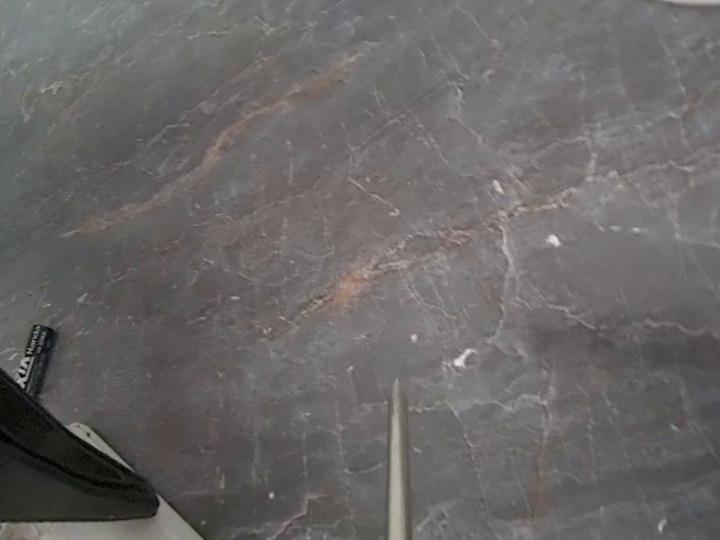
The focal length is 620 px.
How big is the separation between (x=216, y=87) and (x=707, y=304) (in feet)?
0.82

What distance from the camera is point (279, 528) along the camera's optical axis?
218mm

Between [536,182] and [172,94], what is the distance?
0.21 metres

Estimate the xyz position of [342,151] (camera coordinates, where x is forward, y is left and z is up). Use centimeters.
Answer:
(26.6, 0.7, 4.7)

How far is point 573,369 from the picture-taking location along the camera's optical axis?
0.19 m

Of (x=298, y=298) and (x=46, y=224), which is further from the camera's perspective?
(x=46, y=224)

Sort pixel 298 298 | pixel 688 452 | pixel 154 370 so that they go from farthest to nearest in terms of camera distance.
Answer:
pixel 154 370 > pixel 298 298 > pixel 688 452

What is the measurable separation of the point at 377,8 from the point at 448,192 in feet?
0.34

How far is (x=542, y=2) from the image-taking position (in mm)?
243

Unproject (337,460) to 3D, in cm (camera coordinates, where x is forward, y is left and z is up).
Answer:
(21.6, 0.7, -6.1)

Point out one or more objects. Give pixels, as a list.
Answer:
- screwdriver (399, 466)

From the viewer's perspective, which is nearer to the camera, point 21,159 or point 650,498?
point 650,498

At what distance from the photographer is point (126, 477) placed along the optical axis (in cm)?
22.5

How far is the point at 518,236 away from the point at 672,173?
0.05m

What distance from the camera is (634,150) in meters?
0.20

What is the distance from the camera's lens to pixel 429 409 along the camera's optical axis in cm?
20.5

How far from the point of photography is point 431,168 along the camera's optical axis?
0.786 feet

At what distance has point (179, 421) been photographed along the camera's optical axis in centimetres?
25.6
